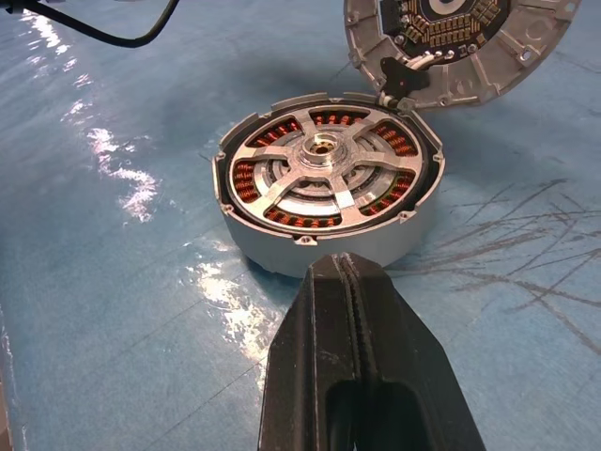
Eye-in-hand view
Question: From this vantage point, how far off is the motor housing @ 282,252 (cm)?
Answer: 13.9

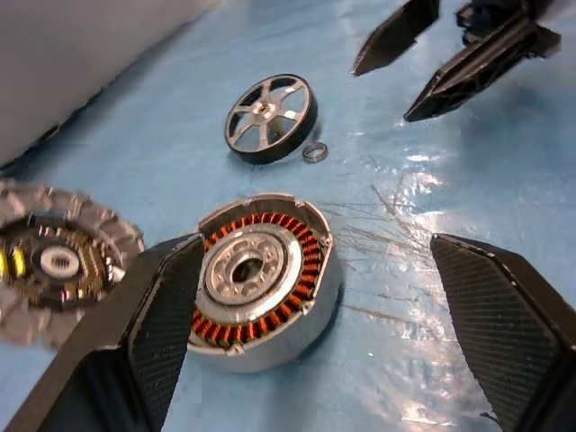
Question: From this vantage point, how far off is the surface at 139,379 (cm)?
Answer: 6.2

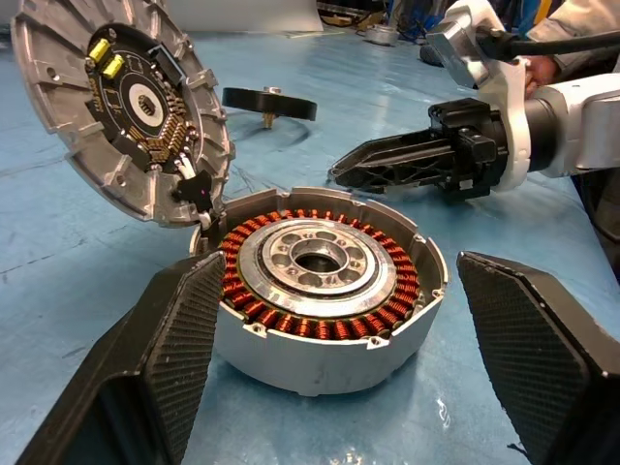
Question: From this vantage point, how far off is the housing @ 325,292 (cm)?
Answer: 13.1

